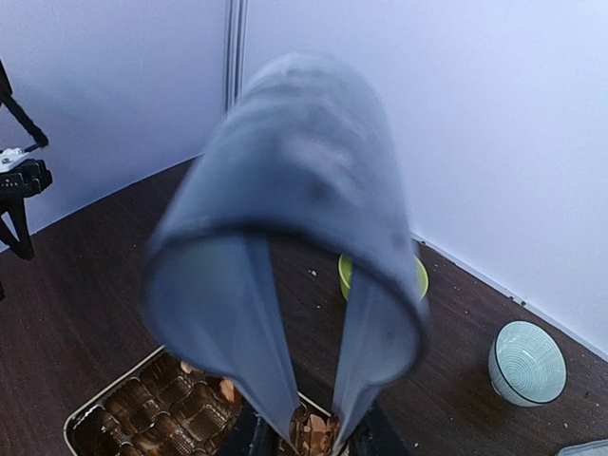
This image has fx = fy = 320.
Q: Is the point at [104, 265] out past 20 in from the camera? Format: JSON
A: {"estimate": false}
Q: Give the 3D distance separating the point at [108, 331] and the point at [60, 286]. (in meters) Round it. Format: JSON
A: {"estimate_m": 0.11}
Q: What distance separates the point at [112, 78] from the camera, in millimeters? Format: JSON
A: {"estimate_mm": 438}
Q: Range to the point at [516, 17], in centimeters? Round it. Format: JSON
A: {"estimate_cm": 29}
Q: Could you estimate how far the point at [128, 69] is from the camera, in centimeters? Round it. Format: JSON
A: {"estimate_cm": 45}
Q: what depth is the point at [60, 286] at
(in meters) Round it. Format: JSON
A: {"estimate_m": 0.34}
